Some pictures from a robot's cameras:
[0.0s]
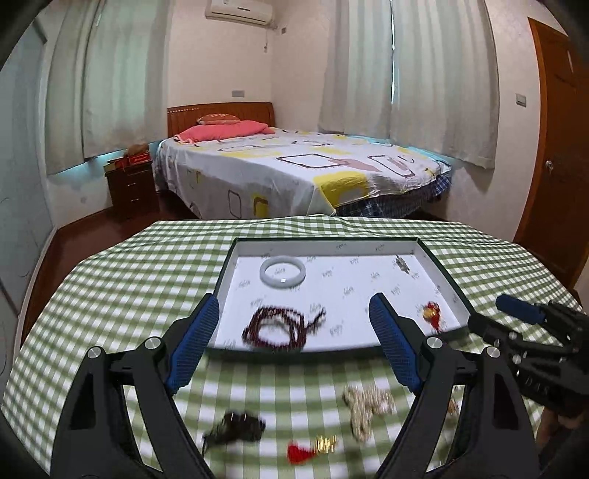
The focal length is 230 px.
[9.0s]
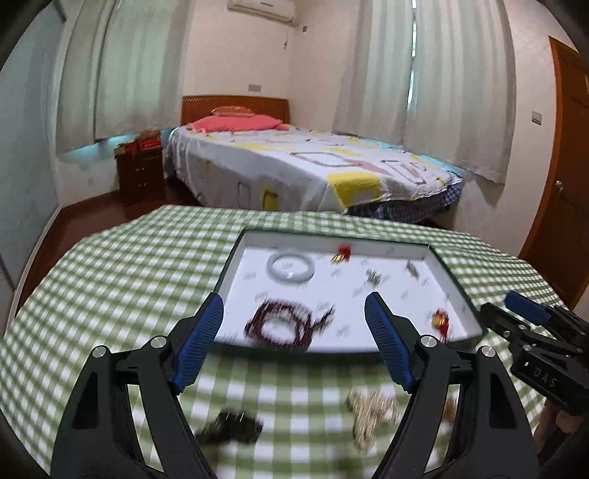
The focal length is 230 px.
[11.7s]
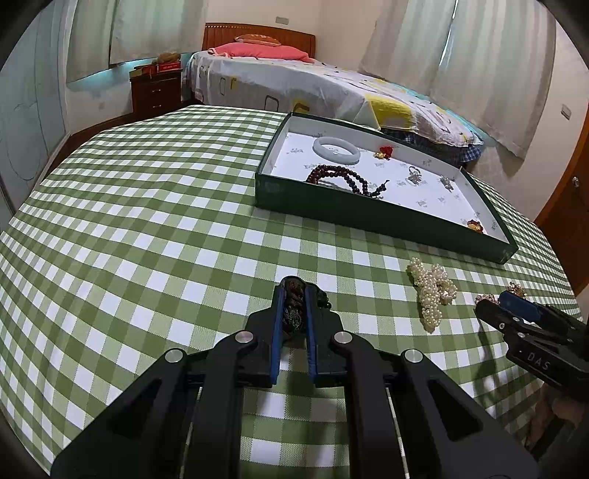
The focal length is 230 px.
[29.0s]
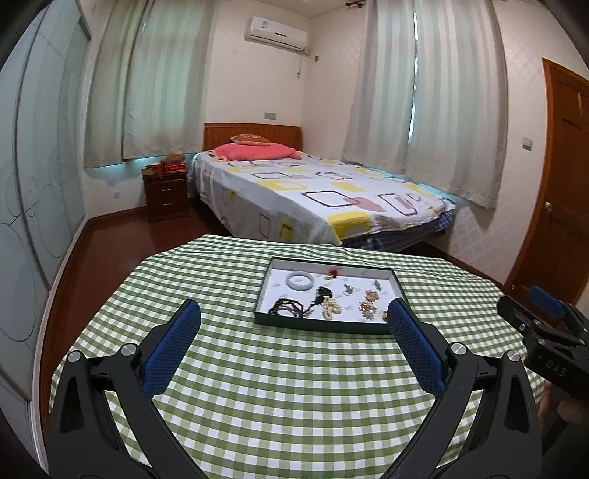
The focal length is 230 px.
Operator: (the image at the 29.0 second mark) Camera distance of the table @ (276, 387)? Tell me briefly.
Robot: Around 297 millimetres.
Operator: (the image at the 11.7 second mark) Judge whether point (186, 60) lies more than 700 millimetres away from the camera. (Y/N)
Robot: Y
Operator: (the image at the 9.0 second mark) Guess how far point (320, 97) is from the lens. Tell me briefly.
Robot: About 2176 millimetres.
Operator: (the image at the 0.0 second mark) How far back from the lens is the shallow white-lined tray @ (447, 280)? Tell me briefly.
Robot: Estimated at 282 millimetres.
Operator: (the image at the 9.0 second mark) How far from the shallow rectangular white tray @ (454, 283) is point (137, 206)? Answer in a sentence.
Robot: The distance is about 2119 millimetres.
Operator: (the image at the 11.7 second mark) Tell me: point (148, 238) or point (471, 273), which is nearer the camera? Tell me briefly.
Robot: Point (148, 238), by the look of it.
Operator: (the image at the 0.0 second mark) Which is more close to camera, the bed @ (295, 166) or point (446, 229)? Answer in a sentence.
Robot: I'd say point (446, 229).
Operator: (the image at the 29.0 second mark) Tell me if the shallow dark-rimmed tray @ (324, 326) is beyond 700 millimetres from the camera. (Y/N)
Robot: N
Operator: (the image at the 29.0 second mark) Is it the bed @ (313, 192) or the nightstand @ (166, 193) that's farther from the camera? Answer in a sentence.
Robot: I think the nightstand.
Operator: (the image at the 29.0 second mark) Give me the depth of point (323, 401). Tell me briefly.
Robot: Depth: 279 millimetres.
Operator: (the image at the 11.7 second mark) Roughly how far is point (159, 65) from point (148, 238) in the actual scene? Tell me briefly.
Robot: Just about 2032 millimetres.
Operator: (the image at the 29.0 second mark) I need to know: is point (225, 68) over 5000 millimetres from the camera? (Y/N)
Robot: N
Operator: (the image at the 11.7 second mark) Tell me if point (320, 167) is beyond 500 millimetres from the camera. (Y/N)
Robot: N
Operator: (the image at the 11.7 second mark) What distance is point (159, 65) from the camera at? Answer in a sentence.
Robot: Point (159, 65) sits about 1206 millimetres away.
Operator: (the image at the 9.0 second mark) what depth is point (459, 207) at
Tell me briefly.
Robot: Approximately 1410 millimetres.
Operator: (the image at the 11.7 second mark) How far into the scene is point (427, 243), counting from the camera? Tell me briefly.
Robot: 202 millimetres, roughly.
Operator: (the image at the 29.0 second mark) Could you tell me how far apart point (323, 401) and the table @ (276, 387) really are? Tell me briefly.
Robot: Close to 76 millimetres.
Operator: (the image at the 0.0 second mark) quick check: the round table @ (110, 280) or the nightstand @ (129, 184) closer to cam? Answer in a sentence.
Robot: It looks like the round table is nearer.
